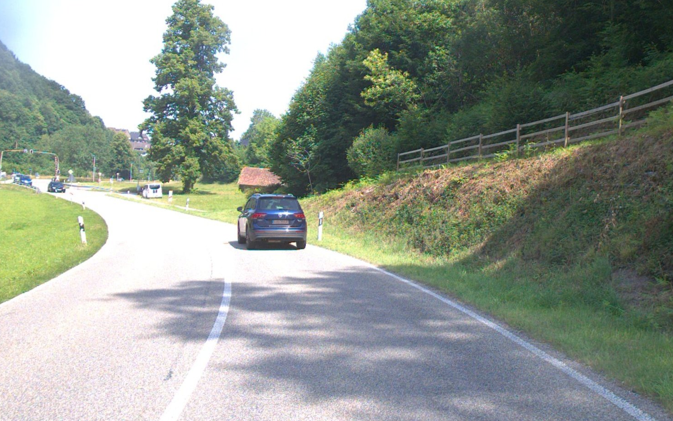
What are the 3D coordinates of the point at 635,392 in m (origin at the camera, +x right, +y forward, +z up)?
(2.38, 5.80, -1.39)

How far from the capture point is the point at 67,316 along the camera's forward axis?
33.1ft

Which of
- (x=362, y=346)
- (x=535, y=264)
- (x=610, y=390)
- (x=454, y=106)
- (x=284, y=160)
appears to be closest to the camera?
(x=610, y=390)

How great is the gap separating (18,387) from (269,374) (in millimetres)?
2066

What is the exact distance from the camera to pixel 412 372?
658 cm

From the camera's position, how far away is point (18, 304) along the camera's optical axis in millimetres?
11529

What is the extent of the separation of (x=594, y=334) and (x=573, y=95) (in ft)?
67.8

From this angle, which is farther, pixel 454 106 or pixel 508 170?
pixel 454 106

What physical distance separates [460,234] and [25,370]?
15.9 m

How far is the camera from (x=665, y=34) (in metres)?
27.7

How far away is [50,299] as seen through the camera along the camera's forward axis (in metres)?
12.0

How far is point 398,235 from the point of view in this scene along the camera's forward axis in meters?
26.2

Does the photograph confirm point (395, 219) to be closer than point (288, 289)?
No

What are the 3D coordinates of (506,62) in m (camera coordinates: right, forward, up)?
(8.83, 37.90, 7.30)

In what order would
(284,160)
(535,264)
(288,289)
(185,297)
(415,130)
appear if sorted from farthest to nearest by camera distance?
1. (284,160)
2. (415,130)
3. (535,264)
4. (288,289)
5. (185,297)

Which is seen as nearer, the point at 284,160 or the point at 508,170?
the point at 508,170

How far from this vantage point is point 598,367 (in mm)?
6643

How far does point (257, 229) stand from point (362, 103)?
92.1 ft

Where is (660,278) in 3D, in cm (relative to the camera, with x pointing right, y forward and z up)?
(469, 1049, -93)

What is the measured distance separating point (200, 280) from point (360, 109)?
34.3 metres

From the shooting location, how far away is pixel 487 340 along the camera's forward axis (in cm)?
805

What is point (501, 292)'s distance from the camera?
11.6 m

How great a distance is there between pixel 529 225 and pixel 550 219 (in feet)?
3.91
